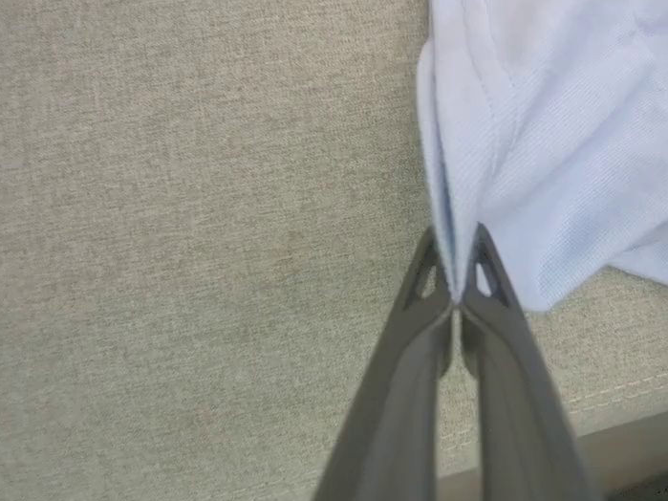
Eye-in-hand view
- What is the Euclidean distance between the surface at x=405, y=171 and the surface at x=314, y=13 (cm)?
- Close to 6.8 cm.
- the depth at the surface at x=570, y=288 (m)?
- Close to 0.152 m.
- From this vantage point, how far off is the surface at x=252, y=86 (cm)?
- Looks like 17.6 cm.
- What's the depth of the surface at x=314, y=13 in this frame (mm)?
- It's about 172 mm away.
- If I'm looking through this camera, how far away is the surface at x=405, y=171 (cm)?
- 17.1 cm.
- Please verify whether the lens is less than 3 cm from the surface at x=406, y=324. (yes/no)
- No.
